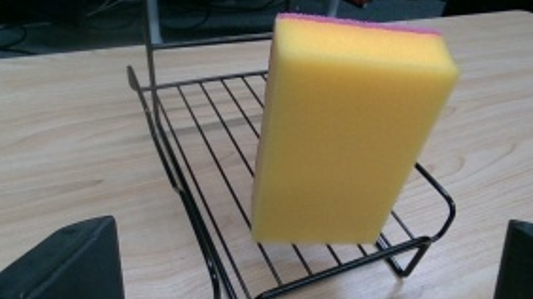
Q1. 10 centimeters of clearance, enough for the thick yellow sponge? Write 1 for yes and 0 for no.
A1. 1

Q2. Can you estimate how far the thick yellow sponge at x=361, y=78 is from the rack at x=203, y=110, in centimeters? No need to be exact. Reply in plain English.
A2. I get 22 centimeters.

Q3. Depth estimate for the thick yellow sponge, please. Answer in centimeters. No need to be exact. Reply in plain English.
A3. Around 15 centimeters.

